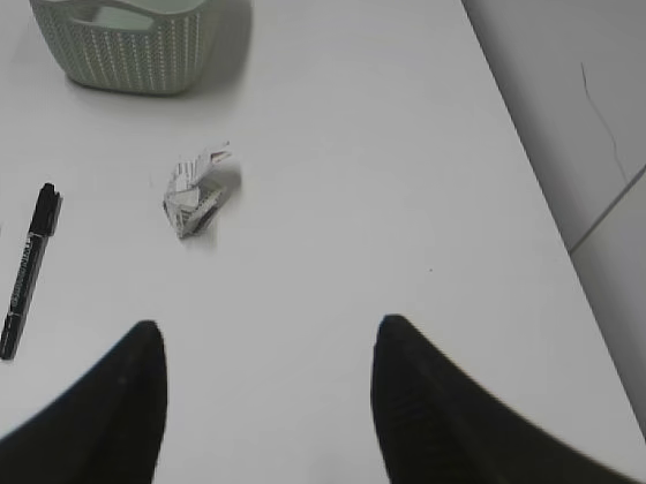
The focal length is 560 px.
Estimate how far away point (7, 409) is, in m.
0.329
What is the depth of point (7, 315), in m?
0.356
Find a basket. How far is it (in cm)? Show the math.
Position in the image: (142, 40)
Edges: (46, 41), (212, 41)
Size in the image = 212 - 46 = 166 px
Physical size ~ 13.3 cm
Distance from the camera = focal length * physical size / size in the image = 560 * 13.3 / 166 = 44.9 cm
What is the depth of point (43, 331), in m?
0.360
